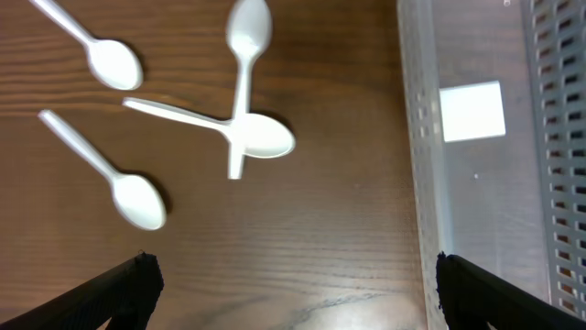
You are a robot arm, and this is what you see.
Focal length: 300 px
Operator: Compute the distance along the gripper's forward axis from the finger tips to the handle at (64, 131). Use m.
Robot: 0.20
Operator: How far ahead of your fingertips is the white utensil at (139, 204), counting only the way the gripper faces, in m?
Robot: 0.16
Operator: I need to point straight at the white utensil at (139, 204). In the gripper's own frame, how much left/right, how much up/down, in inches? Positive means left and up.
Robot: +6, -3
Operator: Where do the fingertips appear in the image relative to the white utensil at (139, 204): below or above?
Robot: below
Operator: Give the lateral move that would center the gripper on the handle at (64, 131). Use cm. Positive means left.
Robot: +23
